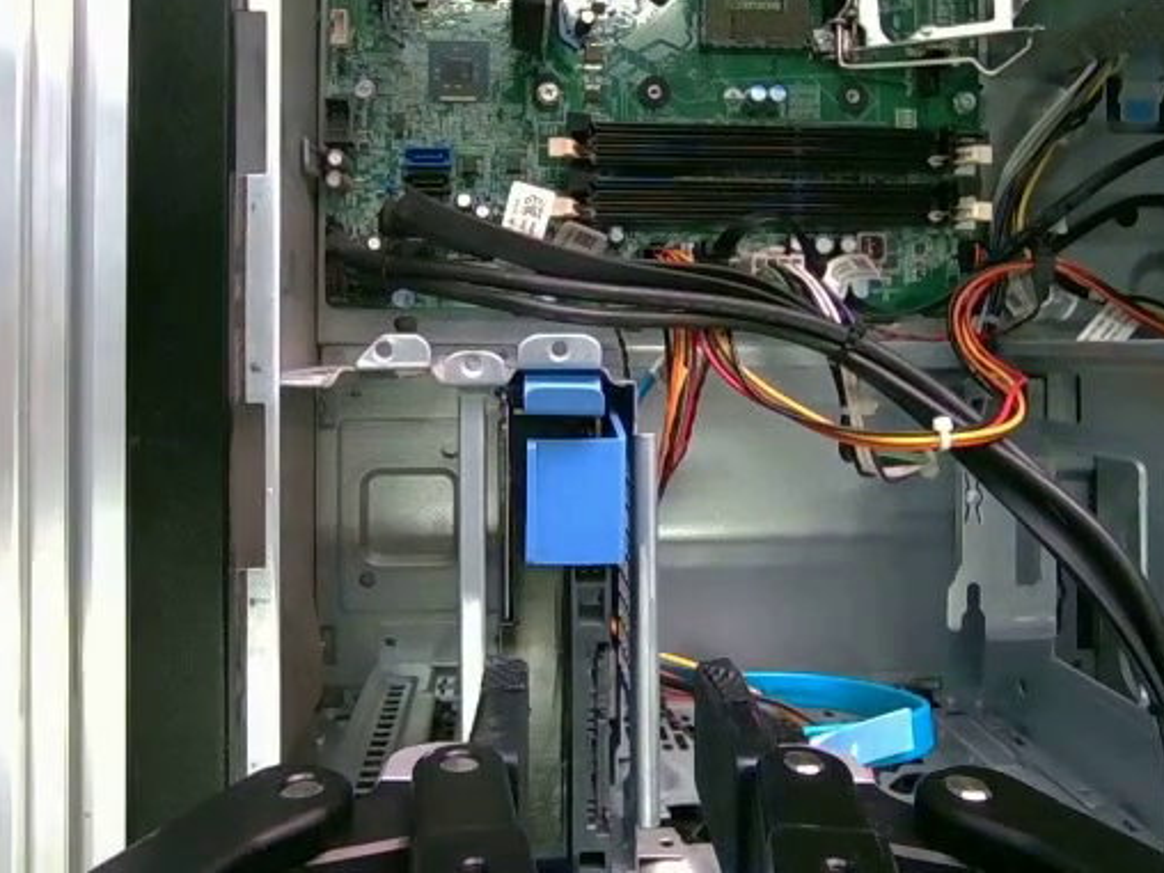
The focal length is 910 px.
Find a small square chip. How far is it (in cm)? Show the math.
Position in the image: (454, 60)
Edges: (429, 72), (489, 72)
Size in pixels = 489 − 429 = 60 px
True size ≈ 2.2 cm
Depth = focal length × true size / size in pixels = 910 × 2.2 / 60 = 33.4 cm
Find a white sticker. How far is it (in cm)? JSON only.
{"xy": [530, 207], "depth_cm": 26.1}
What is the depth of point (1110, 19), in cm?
29.1
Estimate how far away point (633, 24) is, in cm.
33.5
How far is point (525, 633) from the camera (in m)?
0.193
